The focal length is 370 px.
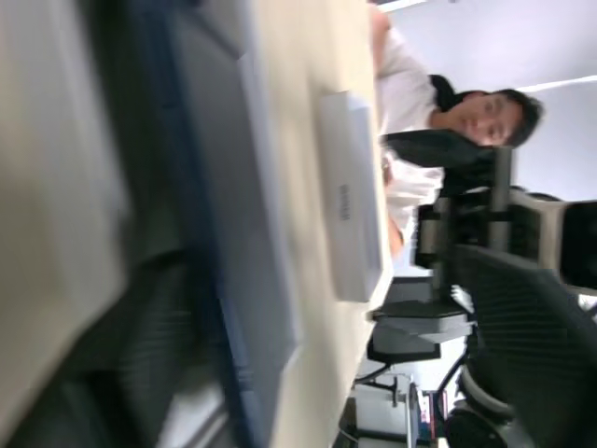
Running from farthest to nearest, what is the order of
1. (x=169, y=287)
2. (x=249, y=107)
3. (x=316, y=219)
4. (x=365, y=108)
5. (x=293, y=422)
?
(x=365, y=108)
(x=316, y=219)
(x=293, y=422)
(x=249, y=107)
(x=169, y=287)

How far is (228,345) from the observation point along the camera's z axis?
3.52 inches

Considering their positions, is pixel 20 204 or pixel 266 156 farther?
pixel 266 156

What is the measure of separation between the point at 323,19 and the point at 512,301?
31.0 cm

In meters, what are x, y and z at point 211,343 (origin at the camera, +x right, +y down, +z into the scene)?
(-0.022, 0.029, 0.090)

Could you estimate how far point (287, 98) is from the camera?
0.766ft

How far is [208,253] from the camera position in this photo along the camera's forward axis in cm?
8.9

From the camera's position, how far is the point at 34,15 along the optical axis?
0.087 m

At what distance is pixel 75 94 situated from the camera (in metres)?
0.095

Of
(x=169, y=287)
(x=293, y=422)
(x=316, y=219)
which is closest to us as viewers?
(x=169, y=287)

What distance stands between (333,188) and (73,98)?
226 millimetres

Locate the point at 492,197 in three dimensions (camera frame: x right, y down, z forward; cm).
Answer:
(9.9, -1.5, 18.8)

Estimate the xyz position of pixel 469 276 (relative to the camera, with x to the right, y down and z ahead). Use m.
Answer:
(0.045, 0.013, 0.096)

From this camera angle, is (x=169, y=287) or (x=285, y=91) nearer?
(x=169, y=287)

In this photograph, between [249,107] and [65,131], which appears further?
[249,107]

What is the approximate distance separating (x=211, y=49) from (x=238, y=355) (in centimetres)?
9.5

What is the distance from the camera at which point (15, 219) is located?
8.2 cm

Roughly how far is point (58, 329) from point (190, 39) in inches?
3.25

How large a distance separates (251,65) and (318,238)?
0.459 ft

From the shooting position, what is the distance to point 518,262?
0.080 metres

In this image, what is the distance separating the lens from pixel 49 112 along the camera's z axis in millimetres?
90

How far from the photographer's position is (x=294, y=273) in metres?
0.235

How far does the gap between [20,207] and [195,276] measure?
0.043m
